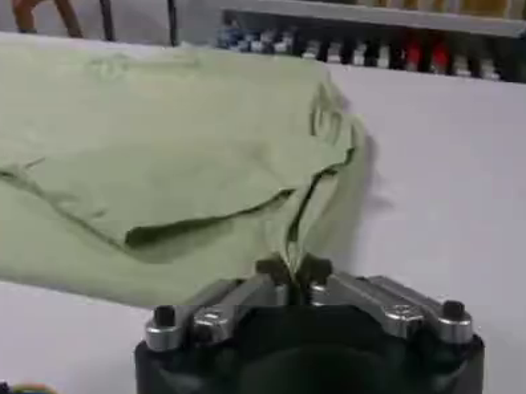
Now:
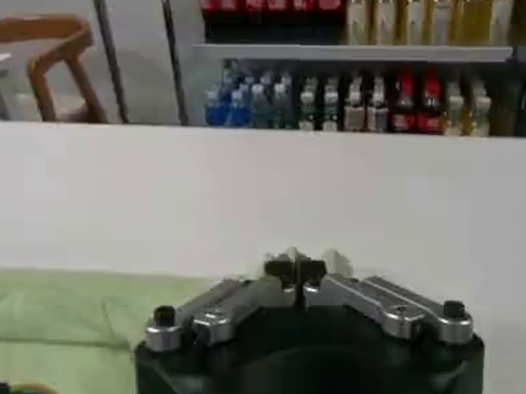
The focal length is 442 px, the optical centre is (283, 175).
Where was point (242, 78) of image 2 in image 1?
[241, 36]
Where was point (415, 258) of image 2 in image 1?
[431, 183]
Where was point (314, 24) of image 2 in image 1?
out of view
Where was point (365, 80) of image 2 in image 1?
[370, 47]
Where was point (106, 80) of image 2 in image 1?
[98, 29]
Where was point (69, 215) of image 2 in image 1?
[30, 115]
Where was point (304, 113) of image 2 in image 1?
hidden
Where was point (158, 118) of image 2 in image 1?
hidden
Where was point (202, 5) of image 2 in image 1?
out of view
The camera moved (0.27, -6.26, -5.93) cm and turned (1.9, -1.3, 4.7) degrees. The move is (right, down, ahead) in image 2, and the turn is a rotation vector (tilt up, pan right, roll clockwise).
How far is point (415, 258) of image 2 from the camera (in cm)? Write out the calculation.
In image 1: (431, 183)
Lens distortion: small
With the camera's turn undone = (431, 183) rotated by (-1.9, 1.3, -4.7) degrees = (443, 185)
Parallax in y = 185 − 258 = -73 px
Pixels from centre = 185 − 175 = 10 px
Depth = (focal length × move down − pixels from centre × move ahead) ÷ parallax = (442 × (-6.26) − 10 × (-5.93)) ÷ (-73) = (-2766.92 − (-59.3)) ÷ (-73) = -2707.62 ÷ (-73) = 37.1 cm
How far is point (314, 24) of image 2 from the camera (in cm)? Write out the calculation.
In image 1: out of view, so can't triangulate
Estimated depth ≈ 126.4 cm
